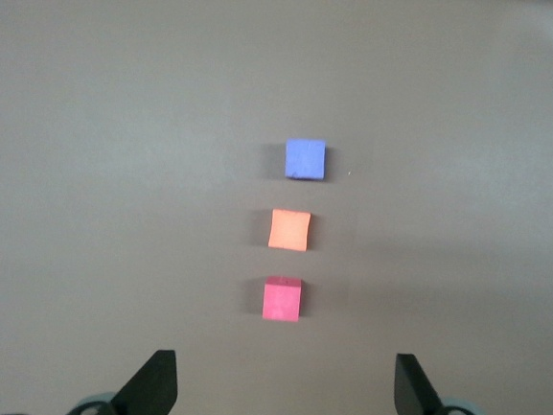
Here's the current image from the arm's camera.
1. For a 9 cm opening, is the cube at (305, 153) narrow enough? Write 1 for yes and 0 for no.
1
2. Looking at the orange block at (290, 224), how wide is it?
5.7 cm
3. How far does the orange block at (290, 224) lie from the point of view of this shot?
59.7 cm
